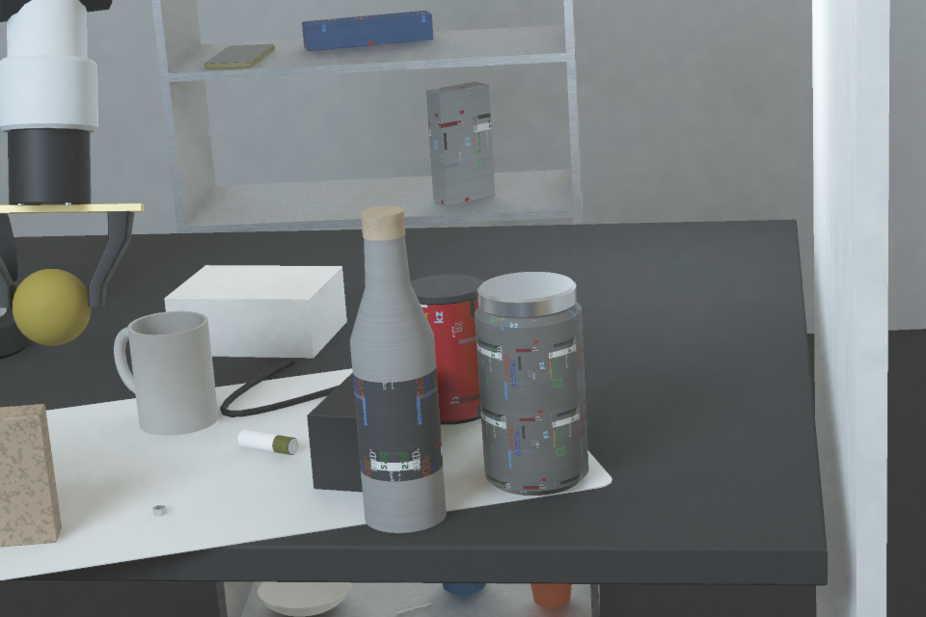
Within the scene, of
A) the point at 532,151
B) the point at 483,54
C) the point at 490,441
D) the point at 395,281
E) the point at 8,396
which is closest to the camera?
the point at 395,281

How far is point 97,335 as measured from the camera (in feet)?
6.106

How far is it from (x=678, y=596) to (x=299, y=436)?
171.5 cm

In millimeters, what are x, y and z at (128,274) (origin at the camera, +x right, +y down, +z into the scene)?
(-364, -37, 2067)

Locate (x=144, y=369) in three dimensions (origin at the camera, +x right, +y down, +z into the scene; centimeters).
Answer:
(-26.4, 5.1, 157.1)

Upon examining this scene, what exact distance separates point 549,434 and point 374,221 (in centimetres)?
21.4

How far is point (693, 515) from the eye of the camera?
1.365 meters

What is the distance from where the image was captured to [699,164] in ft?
14.127

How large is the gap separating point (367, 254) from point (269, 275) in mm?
510

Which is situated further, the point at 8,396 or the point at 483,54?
the point at 483,54

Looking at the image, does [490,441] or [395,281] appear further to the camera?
[490,441]

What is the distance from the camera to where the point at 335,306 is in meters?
1.815

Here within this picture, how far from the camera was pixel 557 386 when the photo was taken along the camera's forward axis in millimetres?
1386

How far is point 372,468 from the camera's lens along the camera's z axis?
53.42 inches

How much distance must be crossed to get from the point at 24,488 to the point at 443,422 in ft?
1.175

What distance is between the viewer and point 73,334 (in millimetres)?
1386

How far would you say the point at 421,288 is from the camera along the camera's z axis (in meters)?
1.561
